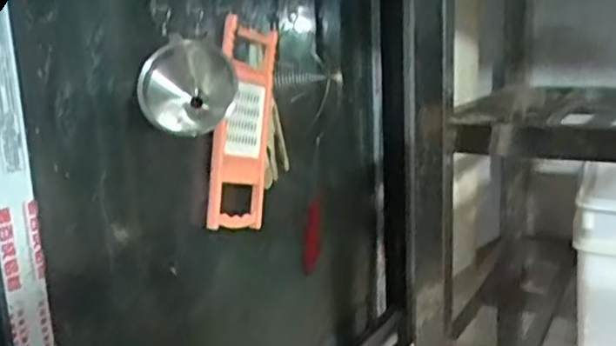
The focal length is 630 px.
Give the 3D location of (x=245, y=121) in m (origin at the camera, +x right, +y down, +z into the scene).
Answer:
(-0.085, -0.071, 0.864)

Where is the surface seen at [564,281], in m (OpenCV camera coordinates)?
(0.514, 0.217, 1.269)

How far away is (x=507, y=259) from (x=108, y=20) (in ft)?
2.856

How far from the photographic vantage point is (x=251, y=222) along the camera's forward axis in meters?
0.852

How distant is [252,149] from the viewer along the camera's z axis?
0.852 m

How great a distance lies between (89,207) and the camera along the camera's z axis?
66.9cm

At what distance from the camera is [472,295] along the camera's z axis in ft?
4.345

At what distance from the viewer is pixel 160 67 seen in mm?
670

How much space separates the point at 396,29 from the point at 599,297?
0.545 metres

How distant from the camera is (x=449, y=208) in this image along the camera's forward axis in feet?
2.403

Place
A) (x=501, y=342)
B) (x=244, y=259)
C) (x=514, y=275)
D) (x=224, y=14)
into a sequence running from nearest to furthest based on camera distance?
(x=224, y=14) → (x=244, y=259) → (x=514, y=275) → (x=501, y=342)

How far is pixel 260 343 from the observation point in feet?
3.519

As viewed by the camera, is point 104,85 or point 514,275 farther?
point 514,275

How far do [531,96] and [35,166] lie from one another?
35.63 inches

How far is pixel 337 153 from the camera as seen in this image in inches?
44.52

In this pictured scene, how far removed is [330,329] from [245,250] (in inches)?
11.13

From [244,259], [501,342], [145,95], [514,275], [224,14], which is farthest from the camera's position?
[501,342]

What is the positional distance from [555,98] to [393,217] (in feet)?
1.299

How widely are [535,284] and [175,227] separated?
0.779 m

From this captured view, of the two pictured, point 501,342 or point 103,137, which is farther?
point 501,342

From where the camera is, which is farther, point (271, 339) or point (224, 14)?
point (271, 339)

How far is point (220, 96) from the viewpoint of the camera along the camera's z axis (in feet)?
2.369

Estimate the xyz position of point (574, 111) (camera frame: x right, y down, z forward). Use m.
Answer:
(0.553, -0.127, 1.312)
